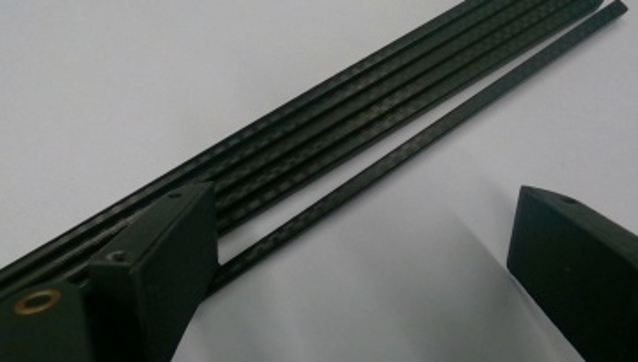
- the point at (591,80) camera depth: 0.13 meters
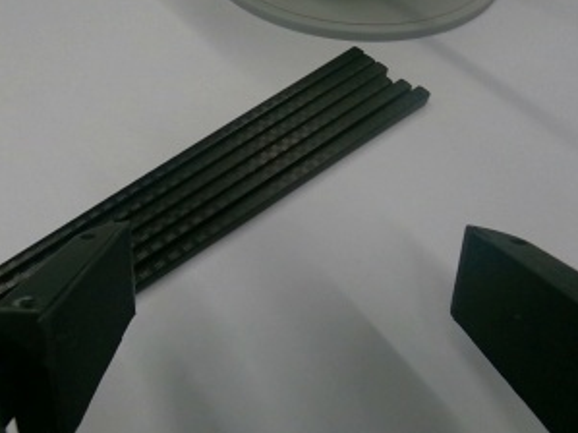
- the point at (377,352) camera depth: 0.12 meters
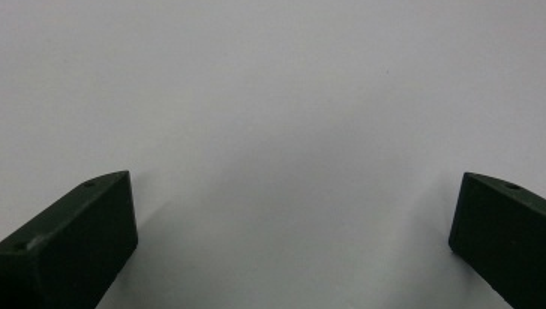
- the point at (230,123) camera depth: 0.12 meters
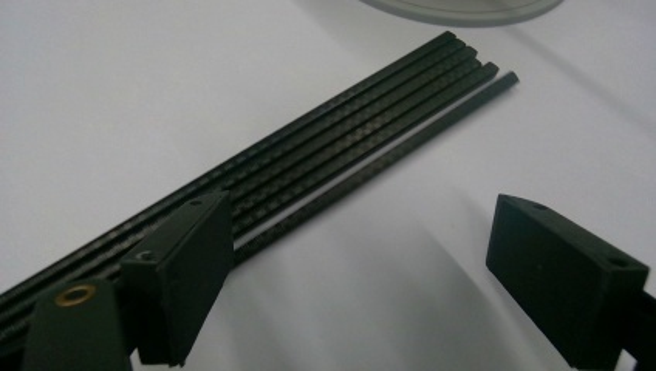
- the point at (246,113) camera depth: 0.14 meters
